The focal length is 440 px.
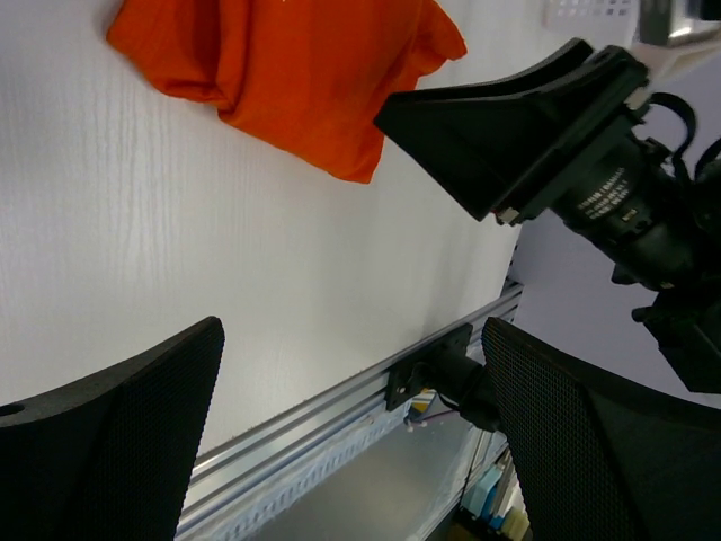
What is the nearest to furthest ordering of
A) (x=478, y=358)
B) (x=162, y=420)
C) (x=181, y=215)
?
(x=162, y=420)
(x=181, y=215)
(x=478, y=358)

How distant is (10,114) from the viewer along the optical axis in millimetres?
186

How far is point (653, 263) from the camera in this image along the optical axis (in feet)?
0.824

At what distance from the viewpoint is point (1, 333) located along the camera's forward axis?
0.212 metres

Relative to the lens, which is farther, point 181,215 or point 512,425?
point 181,215

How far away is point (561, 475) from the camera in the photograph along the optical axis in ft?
0.309

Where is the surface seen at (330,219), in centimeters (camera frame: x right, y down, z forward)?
(-2.5, -4.4, 36.2)

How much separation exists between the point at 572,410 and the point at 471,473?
3.695 ft

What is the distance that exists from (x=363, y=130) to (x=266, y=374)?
213mm

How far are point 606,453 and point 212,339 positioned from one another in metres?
0.108

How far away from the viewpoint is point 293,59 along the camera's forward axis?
0.255m

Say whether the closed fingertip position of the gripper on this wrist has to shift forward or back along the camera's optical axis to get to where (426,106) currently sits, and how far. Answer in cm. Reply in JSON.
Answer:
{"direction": "forward", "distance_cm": 8.7}

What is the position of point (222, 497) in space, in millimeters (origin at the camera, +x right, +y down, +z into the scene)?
(-121, 196, 383)

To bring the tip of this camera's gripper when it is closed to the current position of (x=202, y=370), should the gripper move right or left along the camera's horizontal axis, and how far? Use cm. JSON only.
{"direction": "left", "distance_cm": 4.3}

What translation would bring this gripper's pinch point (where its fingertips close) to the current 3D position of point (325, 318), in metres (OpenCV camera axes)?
(-0.030, 0.023, 0.256)

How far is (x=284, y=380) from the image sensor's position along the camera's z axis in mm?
393

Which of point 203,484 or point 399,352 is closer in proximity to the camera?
point 203,484

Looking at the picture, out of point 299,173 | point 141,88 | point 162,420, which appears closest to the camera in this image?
point 162,420

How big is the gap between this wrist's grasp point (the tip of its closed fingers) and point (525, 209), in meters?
0.138

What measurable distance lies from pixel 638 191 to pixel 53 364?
1.074ft

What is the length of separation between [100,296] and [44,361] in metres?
0.043

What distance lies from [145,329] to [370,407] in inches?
12.87

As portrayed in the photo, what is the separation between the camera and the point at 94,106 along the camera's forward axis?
0.207m

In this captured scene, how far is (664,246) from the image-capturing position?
0.245 m

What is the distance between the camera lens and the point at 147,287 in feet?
0.859

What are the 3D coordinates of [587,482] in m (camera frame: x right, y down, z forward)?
(0.043, 0.040, 0.083)

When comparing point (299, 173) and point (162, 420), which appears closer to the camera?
point (162, 420)
